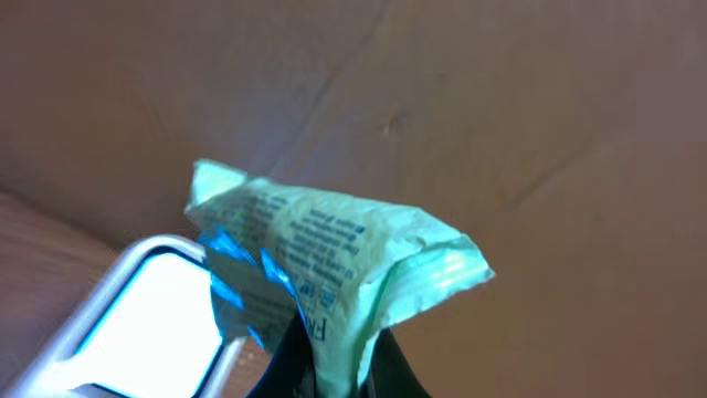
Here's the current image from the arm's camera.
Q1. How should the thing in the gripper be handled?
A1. Gently, without squeezing or tearing it.

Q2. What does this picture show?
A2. A gripper with dark fingers holds a crumpled, pale green packet with printed text above a brown surface, with a bright white object with a pale rim at the lower left.

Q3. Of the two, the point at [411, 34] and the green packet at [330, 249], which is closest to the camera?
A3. The green packet at [330, 249].

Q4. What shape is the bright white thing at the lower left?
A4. It looks like a rectangle with rounded corners.

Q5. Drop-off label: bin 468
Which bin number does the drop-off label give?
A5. Bin 468

